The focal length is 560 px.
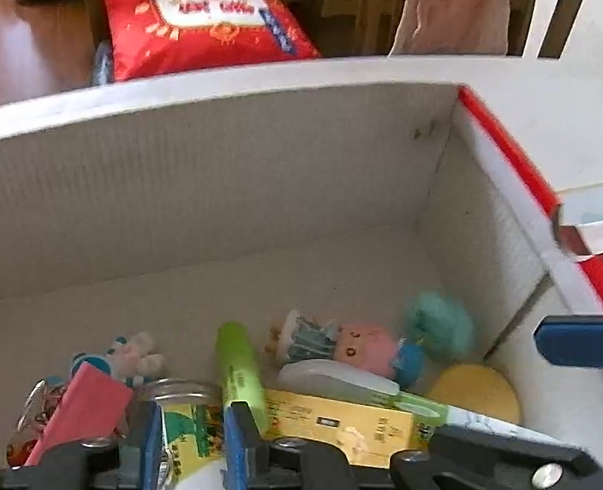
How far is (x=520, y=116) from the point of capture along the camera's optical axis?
0.45 metres

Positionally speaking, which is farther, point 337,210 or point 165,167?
point 337,210

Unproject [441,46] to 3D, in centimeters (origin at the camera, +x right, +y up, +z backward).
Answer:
(24.3, 32.9, -88.2)

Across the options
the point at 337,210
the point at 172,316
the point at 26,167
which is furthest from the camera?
the point at 337,210

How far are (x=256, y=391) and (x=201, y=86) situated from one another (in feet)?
0.91

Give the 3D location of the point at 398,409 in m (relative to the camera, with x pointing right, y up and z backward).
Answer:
(0.042, -0.067, -0.226)

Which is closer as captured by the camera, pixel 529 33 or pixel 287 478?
pixel 287 478

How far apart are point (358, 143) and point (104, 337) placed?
159mm

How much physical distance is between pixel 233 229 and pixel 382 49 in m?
0.70

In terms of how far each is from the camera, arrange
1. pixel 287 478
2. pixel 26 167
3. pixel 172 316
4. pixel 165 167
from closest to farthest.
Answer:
1. pixel 287 478
2. pixel 26 167
3. pixel 165 167
4. pixel 172 316

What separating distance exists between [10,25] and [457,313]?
7.091 feet

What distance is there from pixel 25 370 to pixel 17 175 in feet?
0.32

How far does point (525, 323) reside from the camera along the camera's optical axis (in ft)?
0.82

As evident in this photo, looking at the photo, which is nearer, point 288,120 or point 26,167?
point 26,167

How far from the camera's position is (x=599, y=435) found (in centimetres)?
20.2

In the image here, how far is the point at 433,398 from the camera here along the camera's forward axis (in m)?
0.25

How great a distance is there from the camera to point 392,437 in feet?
0.68

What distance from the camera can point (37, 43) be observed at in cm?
177.6

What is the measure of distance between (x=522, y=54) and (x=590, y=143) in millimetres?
629

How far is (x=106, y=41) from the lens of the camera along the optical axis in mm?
983

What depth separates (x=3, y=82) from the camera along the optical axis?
1612 mm

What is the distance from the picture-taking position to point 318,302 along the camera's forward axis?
0.975 ft

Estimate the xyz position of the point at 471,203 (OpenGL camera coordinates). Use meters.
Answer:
(0.087, 0.022, -0.278)
